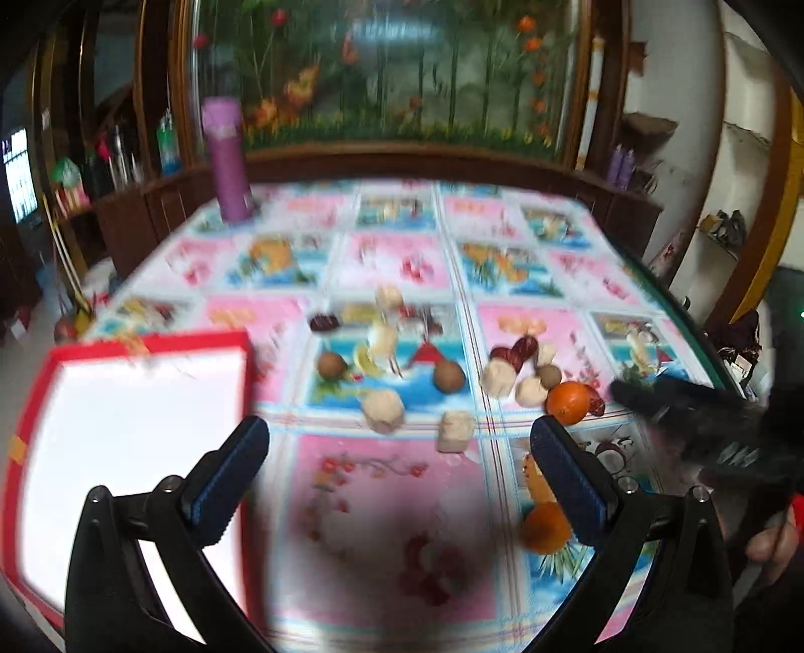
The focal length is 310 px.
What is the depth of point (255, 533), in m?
0.141
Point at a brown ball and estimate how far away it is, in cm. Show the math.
Position in the image: (447, 375)
Edges: (449, 360), (449, 393)
Apparent size = 393 - 360 = 33 px
Actual size ≈ 2.4 cm
Depth = focal length × actual size / apparent size = 310 × 2.4 / 33 = 22.5 cm
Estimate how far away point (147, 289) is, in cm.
30.6
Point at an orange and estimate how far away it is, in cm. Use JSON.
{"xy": [568, 400], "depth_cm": 19.3}
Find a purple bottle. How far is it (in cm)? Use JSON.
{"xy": [221, 118], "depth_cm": 33.3}
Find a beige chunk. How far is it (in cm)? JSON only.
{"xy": [498, 379], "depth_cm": 22.1}
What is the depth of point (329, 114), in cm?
104.8
